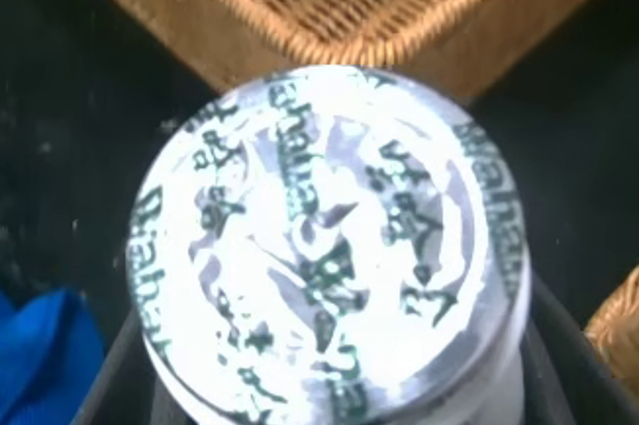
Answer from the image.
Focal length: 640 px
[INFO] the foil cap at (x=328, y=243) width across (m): 0.041
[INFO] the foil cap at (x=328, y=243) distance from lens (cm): 6.4
